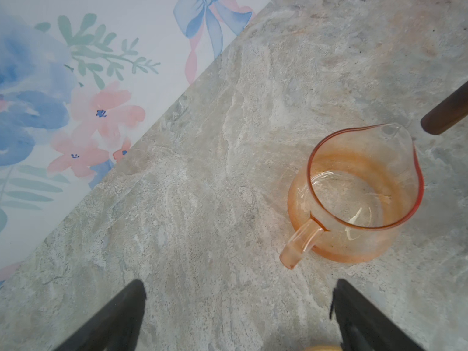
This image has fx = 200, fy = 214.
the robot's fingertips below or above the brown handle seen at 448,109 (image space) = below
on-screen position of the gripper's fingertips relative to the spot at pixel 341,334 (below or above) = above
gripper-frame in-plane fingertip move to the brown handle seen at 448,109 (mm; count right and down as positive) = [192, -52]
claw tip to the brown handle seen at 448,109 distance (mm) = 236
